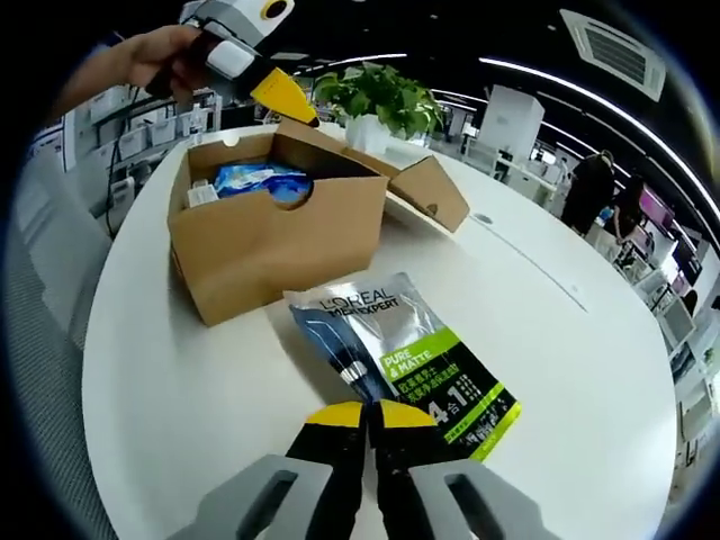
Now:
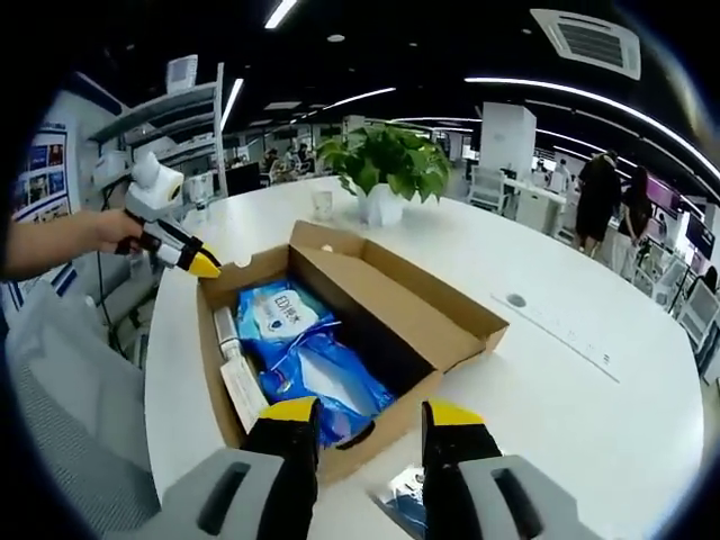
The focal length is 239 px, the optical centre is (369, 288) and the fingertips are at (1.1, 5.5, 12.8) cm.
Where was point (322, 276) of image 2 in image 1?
[300, 146]
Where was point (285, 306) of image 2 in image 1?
[259, 176]
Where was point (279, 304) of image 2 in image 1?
[255, 176]
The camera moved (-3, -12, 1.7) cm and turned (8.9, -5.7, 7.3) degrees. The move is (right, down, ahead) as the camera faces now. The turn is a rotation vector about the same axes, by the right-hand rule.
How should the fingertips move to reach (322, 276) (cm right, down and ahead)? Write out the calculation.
Same point in image 1: (300, 146)
Lens distortion: too large to triangulate
Estimated depth ≈ 27.9 cm
Right of the camera ≈ -5.6 cm
Down from the camera ≈ -1.5 cm
Offset = (right, down, depth) − fingertips = (-5.6, -1.5, 27.9) − (1.1, 5.5, 12.8) = (-6.7, -7.0, 15.1) cm
Between the fingers? no
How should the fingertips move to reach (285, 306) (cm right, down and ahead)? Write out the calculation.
Same point in image 1: (259, 176)
Lens distortion: too large to triangulate
Estimated depth ≈ 30.6 cm
Right of the camera ≈ -11.4 cm
Down from the camera ≈ 2.4 cm
Offset = (right, down, depth) − fingertips = (-11.4, 2.4, 30.6) − (1.1, 5.5, 12.8) = (-12.5, -3.1, 17.8) cm
Between the fingers? no
